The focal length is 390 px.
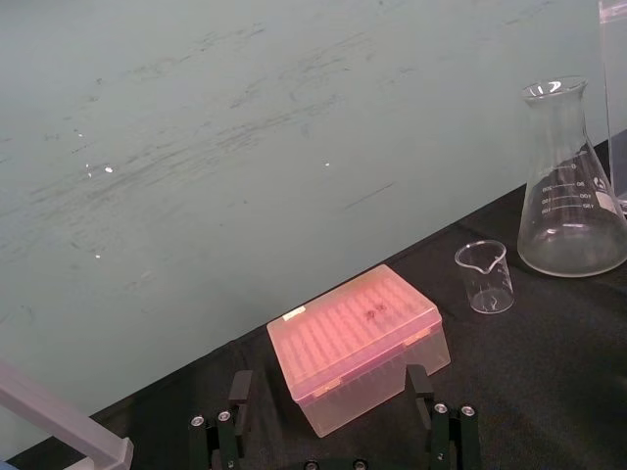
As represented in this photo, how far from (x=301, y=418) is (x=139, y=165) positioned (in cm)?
42.5

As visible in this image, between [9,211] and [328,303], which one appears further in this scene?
[9,211]

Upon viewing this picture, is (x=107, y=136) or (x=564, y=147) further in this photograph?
(x=107, y=136)

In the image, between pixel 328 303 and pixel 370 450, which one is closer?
pixel 370 450

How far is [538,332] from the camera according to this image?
0.280 metres

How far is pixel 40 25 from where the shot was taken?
48.0 centimetres

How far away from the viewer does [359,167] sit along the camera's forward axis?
25.94 inches

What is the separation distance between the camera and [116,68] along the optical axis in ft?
1.684

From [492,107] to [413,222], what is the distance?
0.838 feet

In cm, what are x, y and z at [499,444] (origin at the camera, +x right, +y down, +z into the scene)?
(10.4, 11.9, 22.0)

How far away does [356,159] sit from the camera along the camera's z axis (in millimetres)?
653

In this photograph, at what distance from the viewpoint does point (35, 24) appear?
47.8 centimetres

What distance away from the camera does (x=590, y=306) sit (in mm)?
281

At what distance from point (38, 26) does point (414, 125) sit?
554 millimetres

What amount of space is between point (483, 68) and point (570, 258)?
49.4 centimetres

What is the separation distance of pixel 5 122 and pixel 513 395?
63.1 centimetres

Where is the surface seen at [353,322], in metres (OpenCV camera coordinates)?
(0.028, 0.067, 0.300)

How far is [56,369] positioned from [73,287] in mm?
144

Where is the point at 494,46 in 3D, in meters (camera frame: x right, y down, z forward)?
(0.310, -0.331, 0.674)

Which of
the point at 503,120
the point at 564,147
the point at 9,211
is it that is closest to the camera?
the point at 564,147

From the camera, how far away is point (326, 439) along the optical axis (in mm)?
273

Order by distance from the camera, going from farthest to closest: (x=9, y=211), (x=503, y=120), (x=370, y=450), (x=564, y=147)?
1. (x=503, y=120)
2. (x=9, y=211)
3. (x=564, y=147)
4. (x=370, y=450)

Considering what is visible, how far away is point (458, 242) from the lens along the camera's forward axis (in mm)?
428
